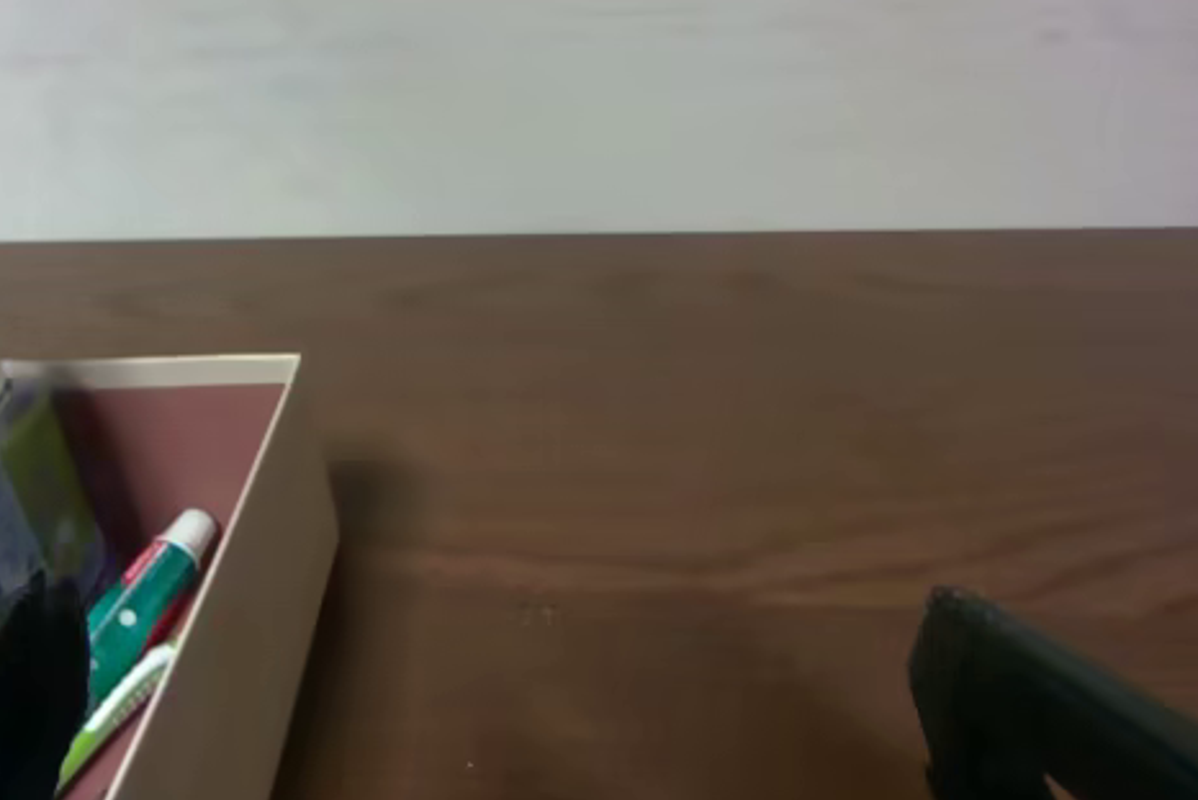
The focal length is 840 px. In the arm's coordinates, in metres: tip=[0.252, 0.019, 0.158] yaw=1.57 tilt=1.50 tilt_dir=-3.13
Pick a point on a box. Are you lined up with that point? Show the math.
Box: pixel (188, 436)
Where the gripper would land if lowered vertically: below the image
Offset right in the image ≈ -0.133 m
Offset up in the image ≈ 0.199 m
Image right, in the arm's axes = (cos(yaw), sin(yaw)) = (cos(1.57), sin(1.57)) = (0.001, 1.000)
Image up, in the arm's axes = (-sin(yaw), cos(yaw)) = (-1.000, 0.001)
Move = offset right × image right + offset up × image up = -0.133 × (0.001, 1.000) + 0.199 × (-1.000, 0.001) = (-0.199, -0.133) m
Goal = tip + move = (0.252, 0.019) + (-0.199, -0.133) = (0.053, -0.114) m
Length of the move = √((-0.199)² + (-0.133)²) = 0.239 m
Lined up (within 0.02 m)? 0.239 ≥ 0.02, so no
